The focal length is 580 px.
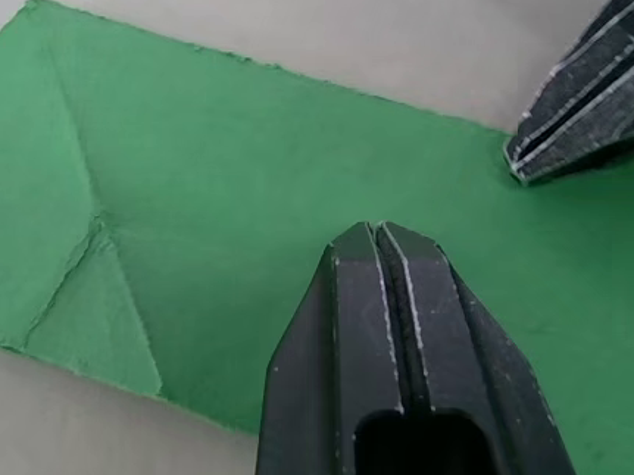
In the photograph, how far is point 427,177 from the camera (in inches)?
4.31

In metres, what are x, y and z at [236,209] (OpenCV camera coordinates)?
(-0.014, -0.005, 0.103)

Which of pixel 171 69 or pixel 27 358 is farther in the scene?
pixel 171 69

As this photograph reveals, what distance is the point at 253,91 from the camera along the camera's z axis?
0.384 ft

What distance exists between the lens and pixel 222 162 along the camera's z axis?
4.26 inches

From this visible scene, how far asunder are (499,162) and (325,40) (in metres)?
0.048

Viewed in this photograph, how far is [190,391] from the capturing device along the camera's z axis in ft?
0.285

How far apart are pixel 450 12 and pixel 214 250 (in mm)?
84

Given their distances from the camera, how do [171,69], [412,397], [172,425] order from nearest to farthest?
[412,397], [172,425], [171,69]

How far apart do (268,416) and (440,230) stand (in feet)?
0.178

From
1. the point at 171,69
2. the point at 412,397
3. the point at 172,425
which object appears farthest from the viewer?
the point at 171,69

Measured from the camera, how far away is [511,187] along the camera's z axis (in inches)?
4.29

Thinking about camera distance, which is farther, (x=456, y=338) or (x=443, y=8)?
(x=443, y=8)

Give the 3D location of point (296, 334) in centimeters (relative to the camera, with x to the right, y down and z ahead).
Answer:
(-0.2, 1.1, 6.9)

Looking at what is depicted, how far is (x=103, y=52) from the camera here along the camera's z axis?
12.1cm

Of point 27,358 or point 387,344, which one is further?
point 27,358

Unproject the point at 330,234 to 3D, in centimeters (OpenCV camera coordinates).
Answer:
(0.2, -0.1, 10.1)

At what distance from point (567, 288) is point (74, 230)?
0.085 meters

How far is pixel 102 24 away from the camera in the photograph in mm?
126

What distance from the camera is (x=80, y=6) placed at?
13.0cm

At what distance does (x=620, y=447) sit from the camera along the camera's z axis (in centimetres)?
8.7

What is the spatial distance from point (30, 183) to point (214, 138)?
34 mm
